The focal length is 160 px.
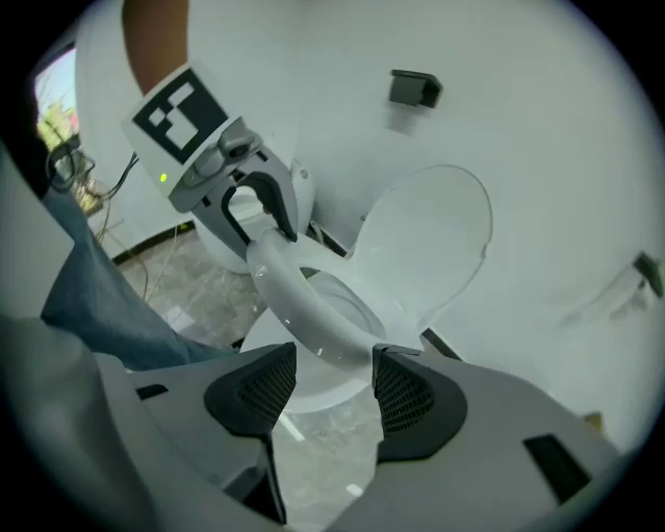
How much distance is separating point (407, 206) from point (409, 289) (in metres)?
0.25

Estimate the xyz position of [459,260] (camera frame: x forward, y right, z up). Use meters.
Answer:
(0.328, 0.319, 0.014)

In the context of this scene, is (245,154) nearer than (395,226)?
Yes

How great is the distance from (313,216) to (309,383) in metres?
1.17

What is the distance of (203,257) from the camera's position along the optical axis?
0.98m

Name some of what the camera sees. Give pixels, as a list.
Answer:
- seat [303,302]

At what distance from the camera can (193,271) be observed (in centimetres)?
89.4

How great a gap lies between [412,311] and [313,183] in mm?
756

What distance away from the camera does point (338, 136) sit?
749mm

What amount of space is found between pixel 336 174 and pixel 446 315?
1033mm

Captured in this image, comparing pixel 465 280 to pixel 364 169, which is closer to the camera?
pixel 465 280

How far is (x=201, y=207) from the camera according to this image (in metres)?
0.12

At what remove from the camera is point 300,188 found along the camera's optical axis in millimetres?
728

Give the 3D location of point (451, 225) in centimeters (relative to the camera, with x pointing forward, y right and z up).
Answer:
(32.6, 29.4, 10.2)

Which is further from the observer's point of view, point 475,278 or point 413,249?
point 413,249

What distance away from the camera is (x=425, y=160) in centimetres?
50.9

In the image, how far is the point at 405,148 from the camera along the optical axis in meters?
0.54

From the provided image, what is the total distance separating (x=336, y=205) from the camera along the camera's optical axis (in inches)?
39.82
